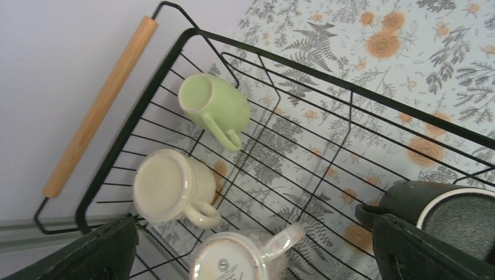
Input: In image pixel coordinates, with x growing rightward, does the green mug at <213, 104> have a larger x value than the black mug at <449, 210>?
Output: No
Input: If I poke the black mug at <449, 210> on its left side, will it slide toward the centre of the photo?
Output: No
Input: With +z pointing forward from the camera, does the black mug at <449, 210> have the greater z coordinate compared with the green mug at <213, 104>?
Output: No
